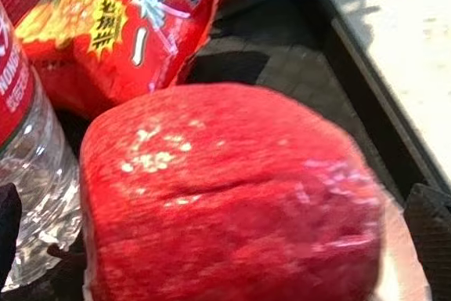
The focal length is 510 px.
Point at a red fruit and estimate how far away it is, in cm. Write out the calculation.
Pixel: (232, 194)
Opposite edges: (87, 246), (380, 221)
Apparent span = sqrt((380 - 87)**2 + (246 - 221)**2) = 294 px
Physical span ~ 6.6 cm
Depth = focal length * physical span / apparent span = 510 * 6.6 / 294 = 11.4 cm
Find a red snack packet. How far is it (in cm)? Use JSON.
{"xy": [114, 31], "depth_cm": 18.5}
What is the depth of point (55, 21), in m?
0.20
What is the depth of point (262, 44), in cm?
23.6
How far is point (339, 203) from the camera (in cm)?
11.0
